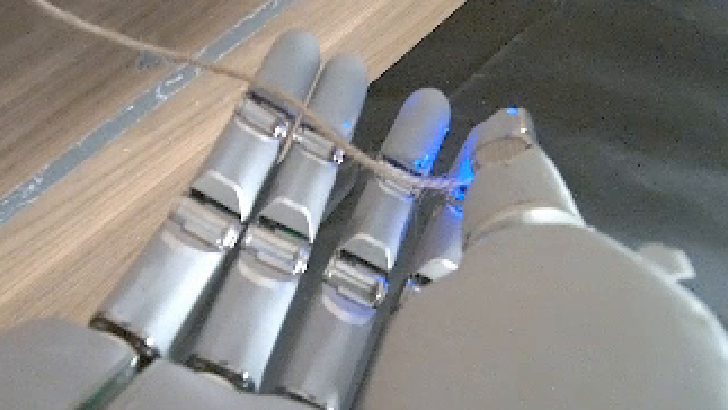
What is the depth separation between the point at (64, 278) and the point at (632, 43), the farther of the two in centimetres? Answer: 42.6 centimeters.
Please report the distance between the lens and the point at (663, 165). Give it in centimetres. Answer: 69.1 centimeters.
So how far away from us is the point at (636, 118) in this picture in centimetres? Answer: 71.2 centimeters.
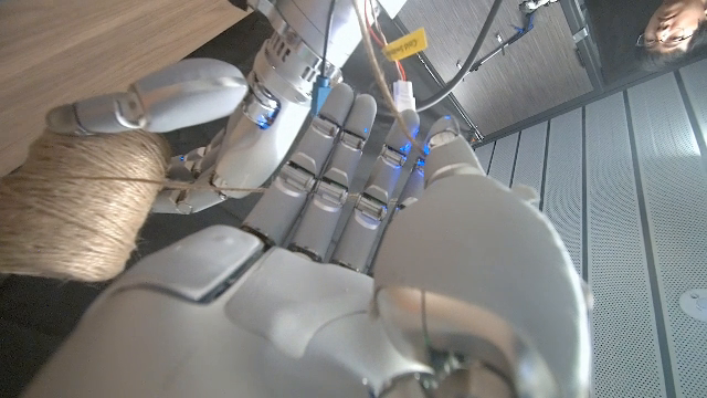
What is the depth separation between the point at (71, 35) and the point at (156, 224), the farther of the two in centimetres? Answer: 15.6 centimeters.
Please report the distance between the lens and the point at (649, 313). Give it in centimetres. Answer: 89.2 centimeters.
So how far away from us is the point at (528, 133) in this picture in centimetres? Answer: 195.3 centimeters.
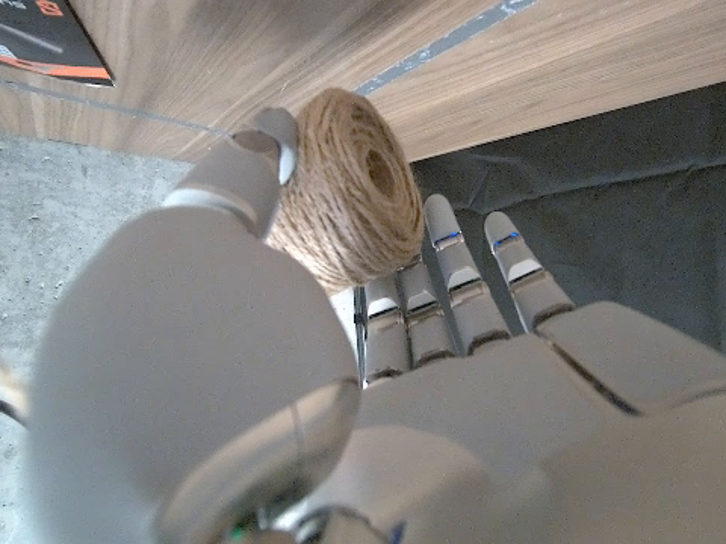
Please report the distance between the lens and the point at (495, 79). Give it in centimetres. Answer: 33.9 centimeters.
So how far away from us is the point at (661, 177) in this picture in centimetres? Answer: 35.9 centimeters.
